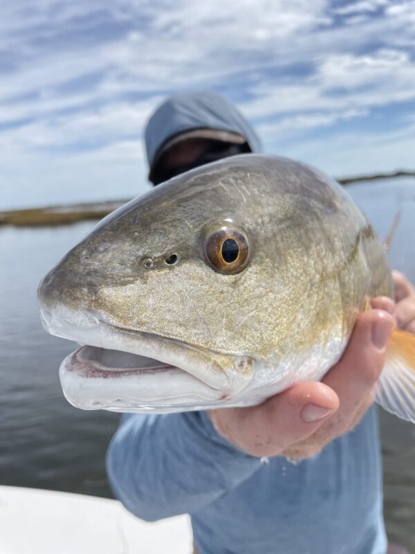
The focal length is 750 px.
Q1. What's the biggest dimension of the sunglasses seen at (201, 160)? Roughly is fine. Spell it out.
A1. One hundred forty millimetres

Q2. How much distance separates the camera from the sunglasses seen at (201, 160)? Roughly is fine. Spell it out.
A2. One thousand fifty-four millimetres

